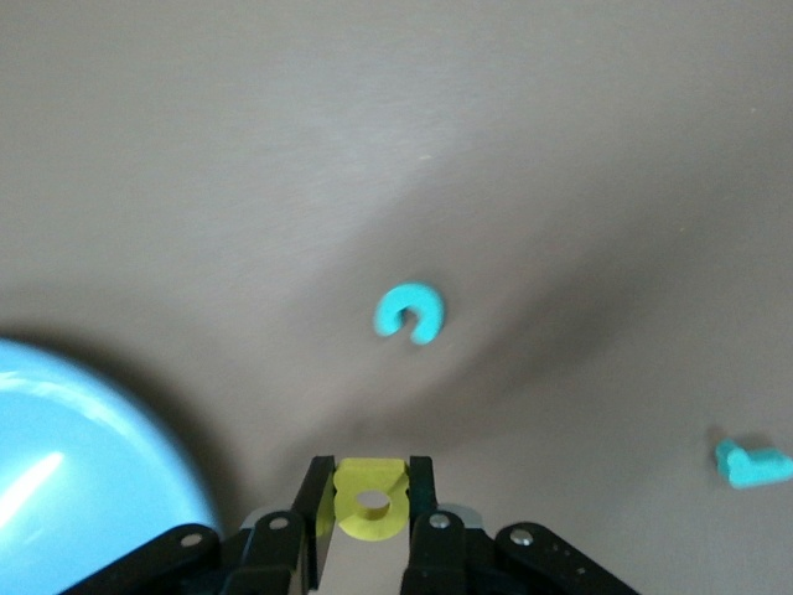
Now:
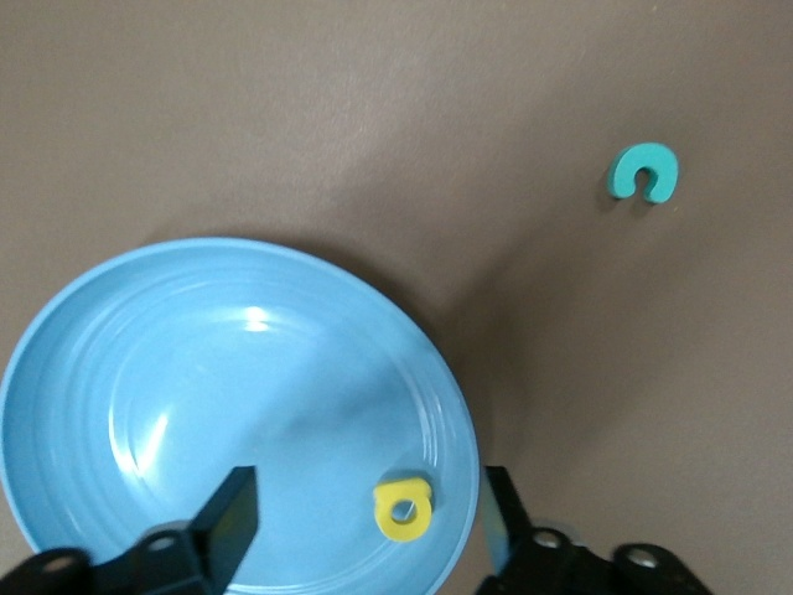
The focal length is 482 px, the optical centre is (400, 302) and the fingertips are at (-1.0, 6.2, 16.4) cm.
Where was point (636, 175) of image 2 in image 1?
[400, 314]
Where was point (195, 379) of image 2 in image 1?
out of view
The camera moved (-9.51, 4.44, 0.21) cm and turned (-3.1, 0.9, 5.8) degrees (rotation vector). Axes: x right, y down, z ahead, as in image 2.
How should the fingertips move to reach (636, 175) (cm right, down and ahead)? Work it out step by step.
Same point in image 1: (400, 314)
Lens distortion: small
Corrected for the turn = (400, 314) rotated by (3.1, -0.9, -5.8) degrees = (392, 288)
Disparity in x = 392 - 636 = -244 px
Pixels from centre = 392 - 400 = -8 px
Depth = (focal length · move right - pixels from centre · move ahead) / disparity = (482 · (-9.51) - (-8) · 0.21) / (-244) = (-4583.82 - (-1.68)) / (-244) = -4582.14 / (-244) = 18.8 cm
Right of the camera = (x - centre x) · depth / focal length = (636 - 400) · 18.8 / 482 = 9.2 cm
Down from the camera = (y - centre y) · depth / focal length = (175 - 302) · 18.8 / 482 = -5.0 cm
From the fingertips = (right, down, depth) - fingertips = (9.2, -5.0, 18.8) - (-1.0, 6.2, 16.4) = (10.2, -11.2, 2.4) cm
Is that point where the fingertips would close? no
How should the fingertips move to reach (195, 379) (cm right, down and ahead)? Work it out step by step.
Same point in image 1: out of view, so can't triangulate
Depth ≈ 20.9 cm
Right of the camera = (x - centre x) · depth / focal length = (195 - 400) · 20.9 / 482 = -8.9 cm
Down from the camera = (y - centre y) · depth / focal length = (379 - 302) · 20.9 / 482 = 3.3 cm
From the fingertips = (right, down, depth) - fingertips = (-8.9, 3.3, 20.9) - (-1.0, 6.2, 16.4) = (-7.9, -2.9, 4.5) cm
Is that point where the fingertips would close? no
